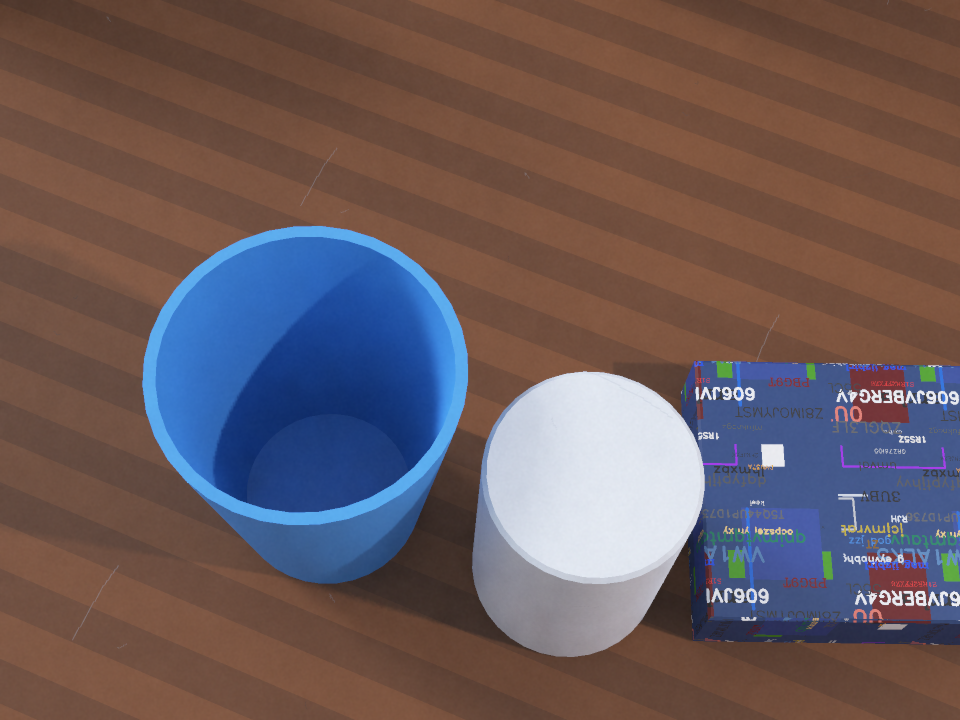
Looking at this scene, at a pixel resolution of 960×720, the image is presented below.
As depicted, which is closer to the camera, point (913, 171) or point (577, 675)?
point (577, 675)

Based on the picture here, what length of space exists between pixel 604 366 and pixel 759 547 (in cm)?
8.0

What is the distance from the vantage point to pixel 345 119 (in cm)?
49.9

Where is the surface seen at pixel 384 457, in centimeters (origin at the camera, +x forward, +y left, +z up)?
(44.9, 2.8, -2.9)

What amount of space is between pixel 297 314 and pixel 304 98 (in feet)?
0.404

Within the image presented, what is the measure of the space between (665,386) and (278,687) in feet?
0.481

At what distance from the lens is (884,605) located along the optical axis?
41.2cm

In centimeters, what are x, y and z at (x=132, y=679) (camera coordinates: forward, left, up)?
(42.5, 9.7, -9.0)

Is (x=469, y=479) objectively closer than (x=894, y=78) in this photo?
Yes

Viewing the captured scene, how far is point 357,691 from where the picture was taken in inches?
16.75

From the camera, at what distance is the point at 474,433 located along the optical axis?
0.457 metres

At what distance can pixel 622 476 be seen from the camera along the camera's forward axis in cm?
36.6

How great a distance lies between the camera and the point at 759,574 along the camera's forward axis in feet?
1.361

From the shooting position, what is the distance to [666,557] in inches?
14.13

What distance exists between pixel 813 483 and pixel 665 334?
7.3 cm

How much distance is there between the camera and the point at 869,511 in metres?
0.423

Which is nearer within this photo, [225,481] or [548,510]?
[548,510]
